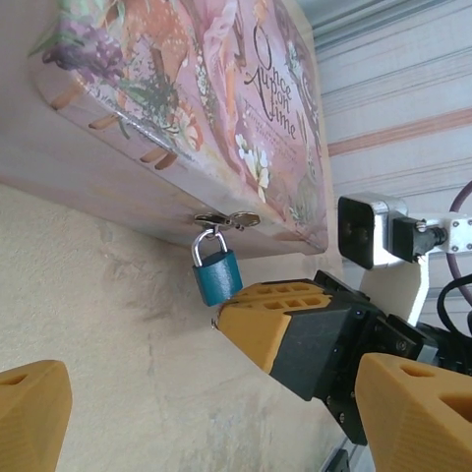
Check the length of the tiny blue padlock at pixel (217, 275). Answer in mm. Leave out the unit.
41

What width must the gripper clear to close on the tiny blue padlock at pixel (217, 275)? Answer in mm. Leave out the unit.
25

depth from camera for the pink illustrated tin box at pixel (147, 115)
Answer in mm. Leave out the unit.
125

